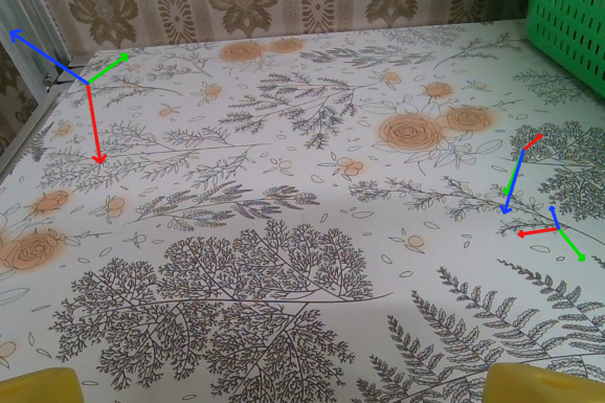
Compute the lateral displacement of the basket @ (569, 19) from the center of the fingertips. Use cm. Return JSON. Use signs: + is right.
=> {"right_cm": 19.8}
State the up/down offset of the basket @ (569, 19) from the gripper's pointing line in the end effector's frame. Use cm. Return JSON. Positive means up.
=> {"up_cm": 8.4}
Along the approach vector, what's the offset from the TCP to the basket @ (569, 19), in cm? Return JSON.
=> {"result_cm": 24.2}
